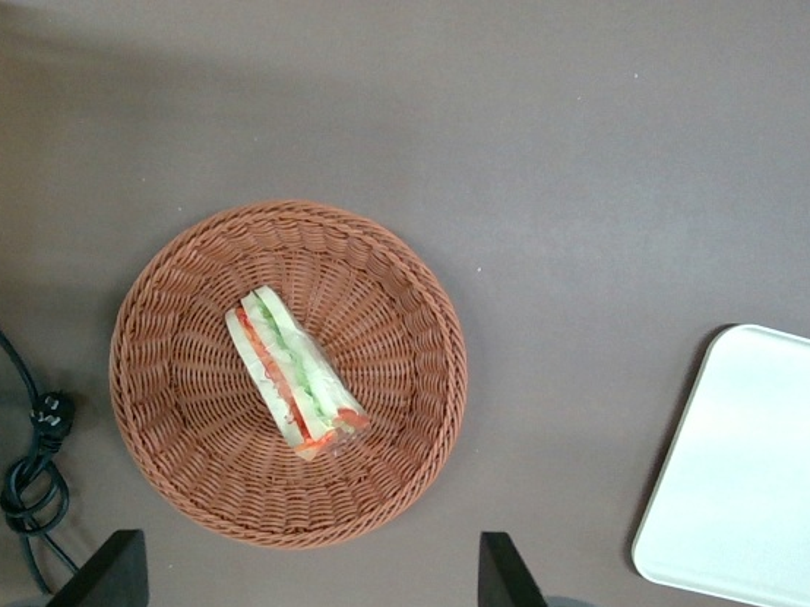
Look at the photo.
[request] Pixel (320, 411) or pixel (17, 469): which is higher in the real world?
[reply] pixel (320, 411)
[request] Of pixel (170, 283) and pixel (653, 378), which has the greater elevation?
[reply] pixel (170, 283)
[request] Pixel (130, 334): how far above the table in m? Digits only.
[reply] 0.053
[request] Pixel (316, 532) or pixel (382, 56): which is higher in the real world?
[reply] pixel (316, 532)
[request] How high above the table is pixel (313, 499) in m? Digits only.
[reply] 0.024
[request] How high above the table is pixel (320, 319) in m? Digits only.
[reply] 0.019
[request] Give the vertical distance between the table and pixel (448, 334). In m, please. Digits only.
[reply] 0.059
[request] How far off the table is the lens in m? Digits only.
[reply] 0.510
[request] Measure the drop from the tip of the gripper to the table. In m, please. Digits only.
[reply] 0.359
